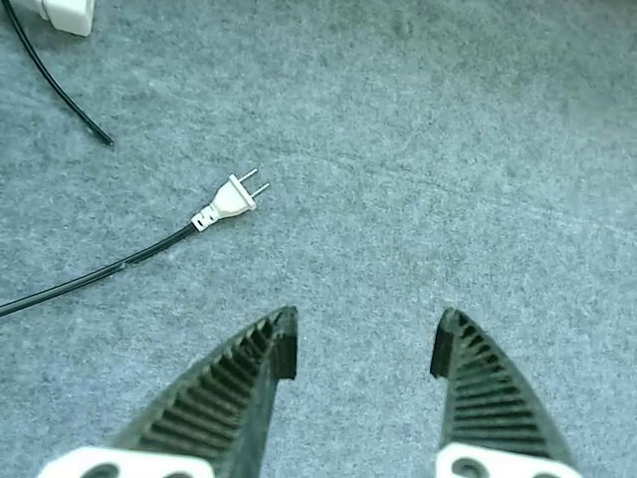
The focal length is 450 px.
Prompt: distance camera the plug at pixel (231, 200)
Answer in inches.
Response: 10.8 inches

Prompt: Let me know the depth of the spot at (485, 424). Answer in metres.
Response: 0.086 metres

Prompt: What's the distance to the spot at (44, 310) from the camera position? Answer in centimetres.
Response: 25.1 centimetres

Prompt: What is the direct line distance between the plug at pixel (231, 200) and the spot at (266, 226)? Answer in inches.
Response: 1.2 inches

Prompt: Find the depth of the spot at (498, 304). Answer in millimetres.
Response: 334 millimetres

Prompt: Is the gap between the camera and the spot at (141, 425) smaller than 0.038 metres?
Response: No

